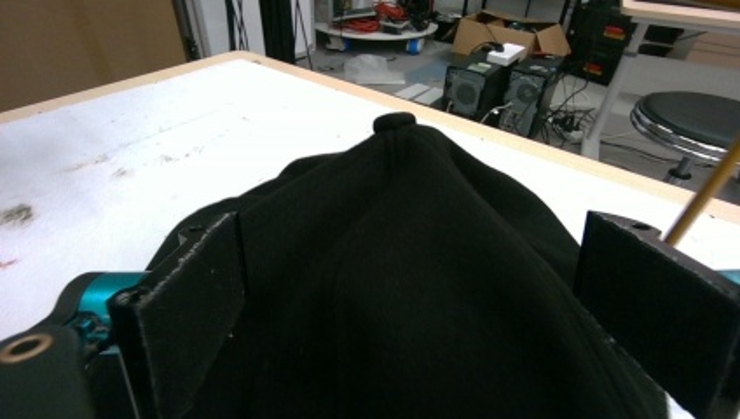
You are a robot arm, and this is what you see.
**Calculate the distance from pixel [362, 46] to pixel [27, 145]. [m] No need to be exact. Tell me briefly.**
~2.7 metres

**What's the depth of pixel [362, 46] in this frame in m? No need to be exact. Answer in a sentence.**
Its depth is about 2.8 metres.

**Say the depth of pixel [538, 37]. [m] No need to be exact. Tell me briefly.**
Somewhere near 2.2 metres.

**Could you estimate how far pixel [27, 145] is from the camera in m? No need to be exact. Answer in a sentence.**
Pixel [27, 145] sits about 0.4 metres away.

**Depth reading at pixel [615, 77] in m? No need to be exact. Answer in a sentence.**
I'd say 1.4 metres.

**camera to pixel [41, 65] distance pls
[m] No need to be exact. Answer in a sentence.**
It's about 1.3 metres away.

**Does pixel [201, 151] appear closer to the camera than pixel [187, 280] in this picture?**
no

